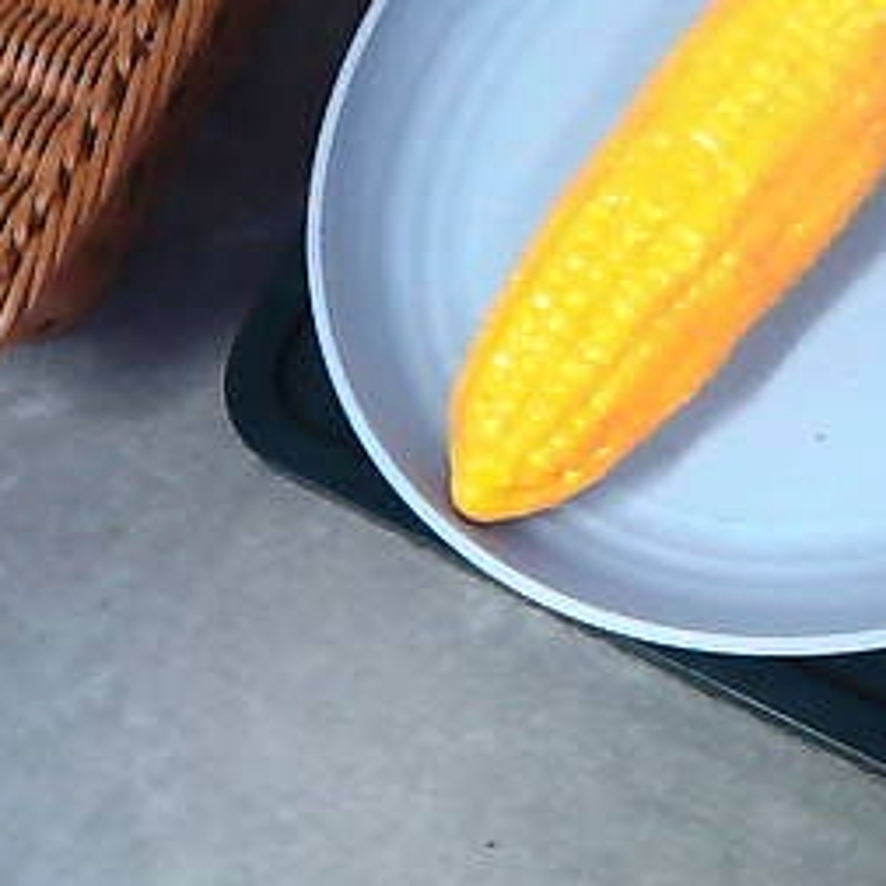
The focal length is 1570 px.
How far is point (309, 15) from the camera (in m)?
0.39
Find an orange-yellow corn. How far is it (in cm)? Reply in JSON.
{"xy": [845, 29], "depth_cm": 27.4}
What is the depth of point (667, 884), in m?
0.30
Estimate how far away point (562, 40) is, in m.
0.34
